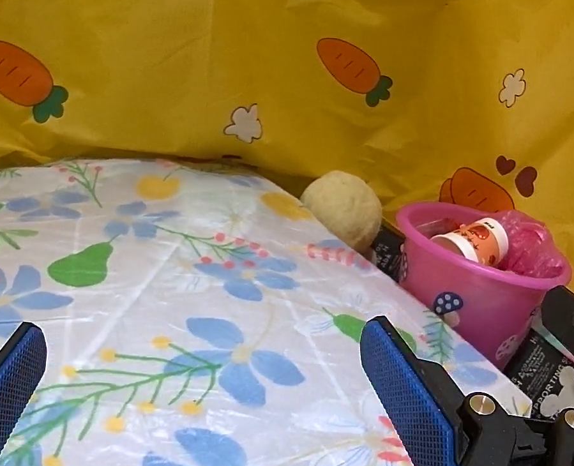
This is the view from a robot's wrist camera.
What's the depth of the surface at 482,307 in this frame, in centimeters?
36.1 centimeters

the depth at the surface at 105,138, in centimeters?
52.3 centimeters

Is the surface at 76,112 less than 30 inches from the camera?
yes

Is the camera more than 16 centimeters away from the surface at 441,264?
yes

